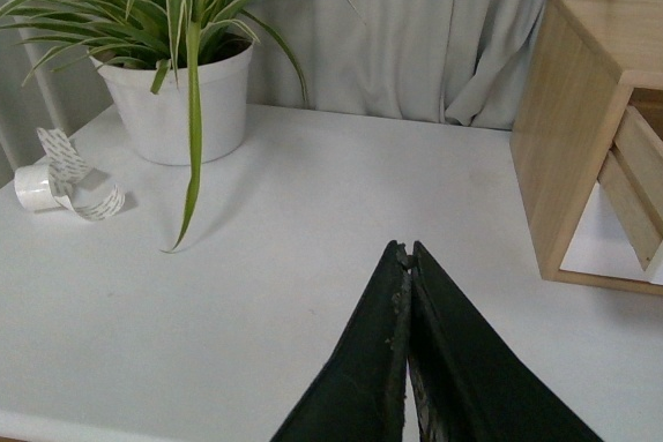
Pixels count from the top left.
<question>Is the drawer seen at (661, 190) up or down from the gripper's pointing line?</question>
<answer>In the tool frame, pointing straight at the drawer seen at (661, 190) requires the gripper to move down.</answer>
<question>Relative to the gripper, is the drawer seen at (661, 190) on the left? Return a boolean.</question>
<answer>false</answer>
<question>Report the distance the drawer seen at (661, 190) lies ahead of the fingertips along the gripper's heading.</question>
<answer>Moving straight along its axis, the tool tip reaches the level of the drawer seen at (661, 190) after 5.9 inches.</answer>
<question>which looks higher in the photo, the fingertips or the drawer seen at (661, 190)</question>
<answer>In the photo, the drawer seen at (661, 190) appears higher than the fingertips.</answer>
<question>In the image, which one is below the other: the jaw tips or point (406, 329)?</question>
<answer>In the image, point (406, 329) is below the jaw tips.</answer>
